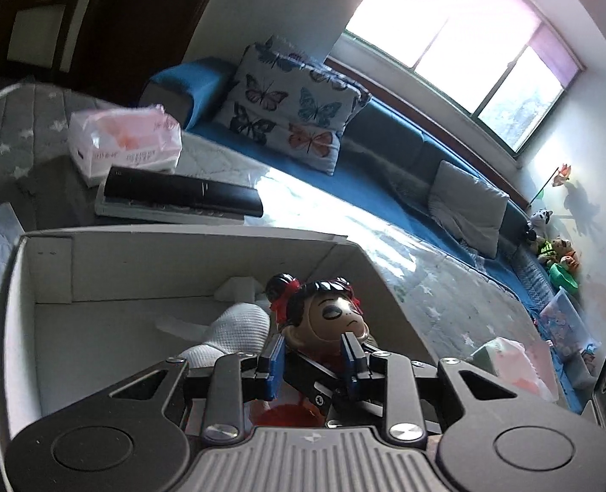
Would the doll at (x=325, y=315) be farther from the viewpoint than point (x=123, y=41)? Reply YES or NO.
NO
Would point (x=263, y=253) be farther from the viewpoint than point (x=146, y=126)? Reply YES or NO.
NO
Would point (x=560, y=279) be farther from the viewpoint than point (x=472, y=381)? Reply YES or NO.
YES
Would point (x=58, y=371) be farther from the viewpoint than point (x=542, y=266)? Reply YES or NO.
NO
how far point (x=542, y=266) from the doll at (x=325, y=315)
Reply in plain English.
Estimated: 240.2cm.
How far is point (x=560, y=279) located from point (x=123, y=41)? Reply in plain English.
That's roughly 332.3cm.
